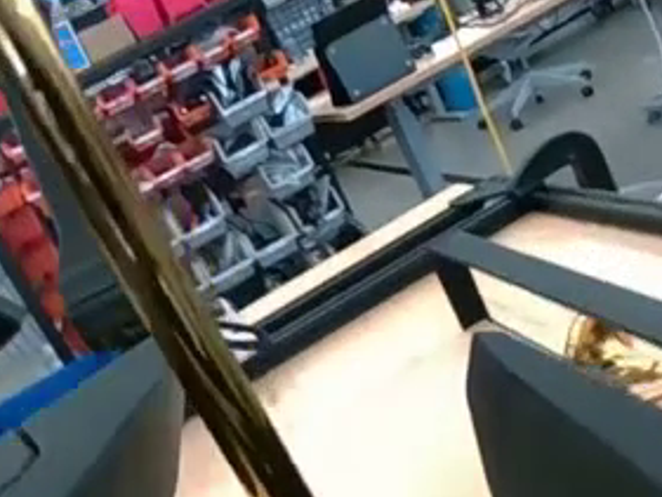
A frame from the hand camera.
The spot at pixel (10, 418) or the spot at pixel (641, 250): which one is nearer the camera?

the spot at pixel (641, 250)

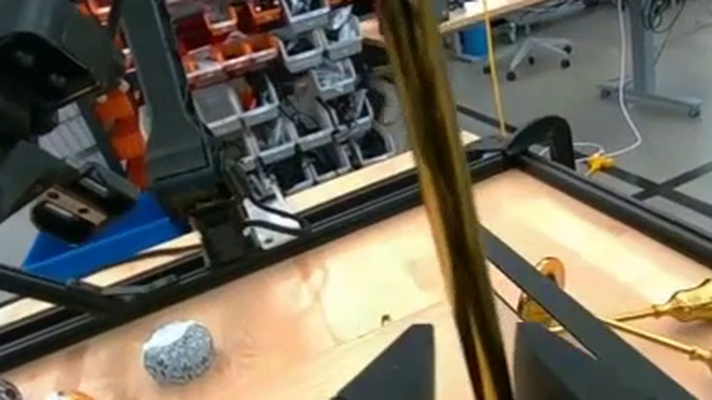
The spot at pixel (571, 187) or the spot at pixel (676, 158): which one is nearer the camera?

the spot at pixel (571, 187)

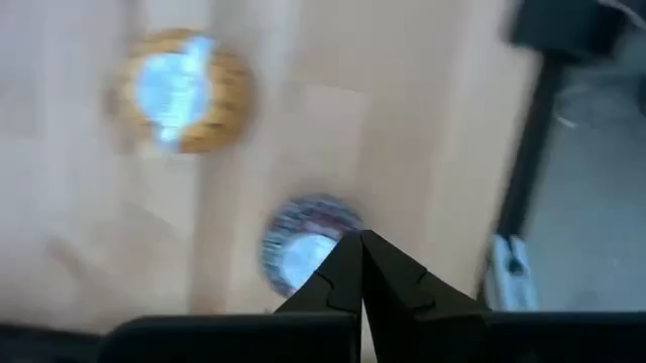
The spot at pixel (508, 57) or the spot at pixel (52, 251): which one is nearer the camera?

the spot at pixel (508, 57)

